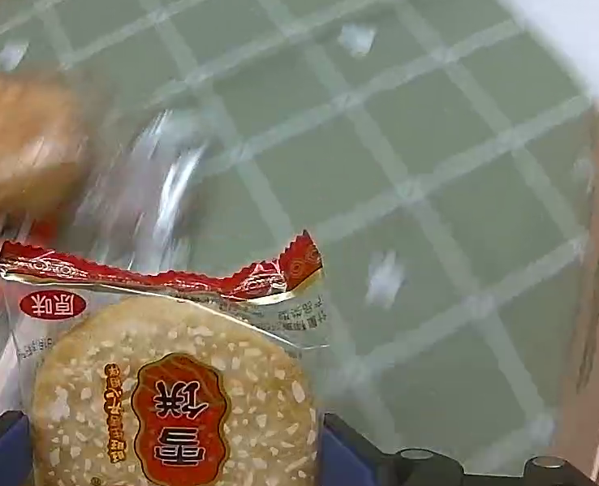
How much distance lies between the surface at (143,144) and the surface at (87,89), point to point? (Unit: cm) 4.4
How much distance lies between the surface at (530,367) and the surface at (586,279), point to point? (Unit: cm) 3.9
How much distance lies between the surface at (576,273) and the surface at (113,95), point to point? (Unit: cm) 19.8
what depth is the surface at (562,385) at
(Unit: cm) 18.5
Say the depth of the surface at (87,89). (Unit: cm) 25.0
